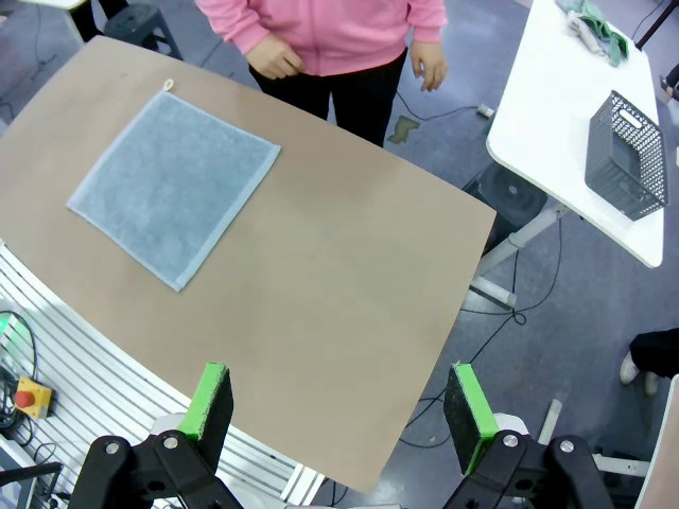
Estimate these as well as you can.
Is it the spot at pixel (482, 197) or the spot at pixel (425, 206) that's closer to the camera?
the spot at pixel (425, 206)
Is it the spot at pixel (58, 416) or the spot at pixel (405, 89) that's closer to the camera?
the spot at pixel (58, 416)
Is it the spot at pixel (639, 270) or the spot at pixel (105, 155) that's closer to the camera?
the spot at pixel (105, 155)
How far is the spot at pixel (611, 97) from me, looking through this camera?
around 77.0 centimetres
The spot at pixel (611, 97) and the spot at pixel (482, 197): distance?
around 60.7 centimetres
